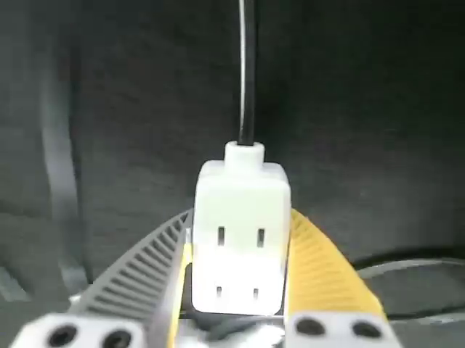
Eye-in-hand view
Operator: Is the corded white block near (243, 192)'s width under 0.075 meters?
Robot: yes
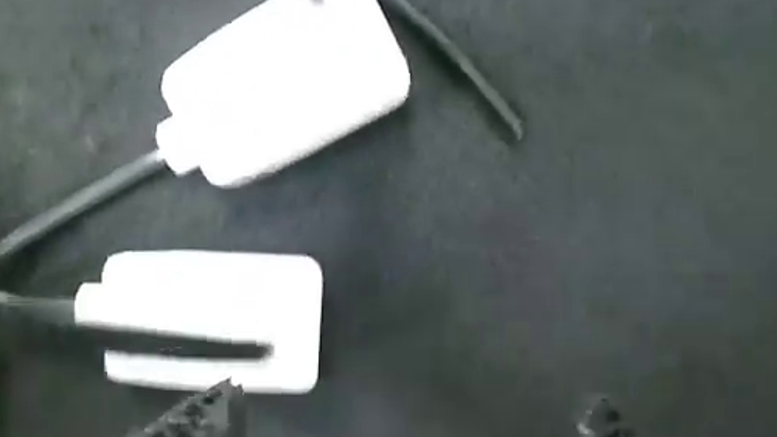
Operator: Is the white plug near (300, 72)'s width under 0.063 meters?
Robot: yes
